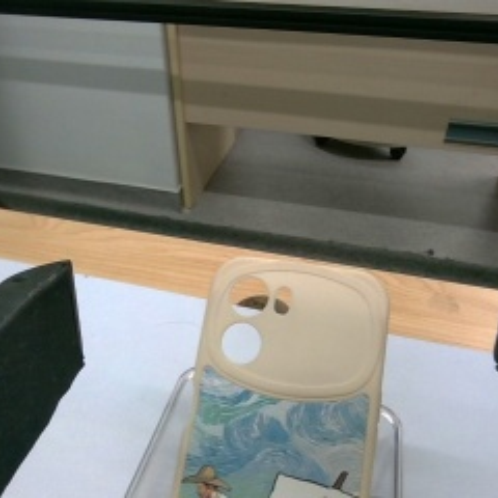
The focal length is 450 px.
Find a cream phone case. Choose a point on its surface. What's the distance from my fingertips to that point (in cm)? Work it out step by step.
Where the fingertips would meet: at (283, 274), depth ≈ 11.2 cm
Cream phone case: at (281, 434), depth ≈ 18.7 cm
Ahead = object depth − fingertip depth = 18.7 − 11.2 = 7.5 cm
Right of the fingertips ≈ 0.5 cm
Down from the fingertips ≈ 7.1 cm
Straight-line distance = √(ahead² + right² + down²) = √(7.5² + 0.5² + 7.1²) = 10.3 cm
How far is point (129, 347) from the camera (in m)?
0.316
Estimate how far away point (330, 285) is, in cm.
20.0
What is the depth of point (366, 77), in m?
1.220
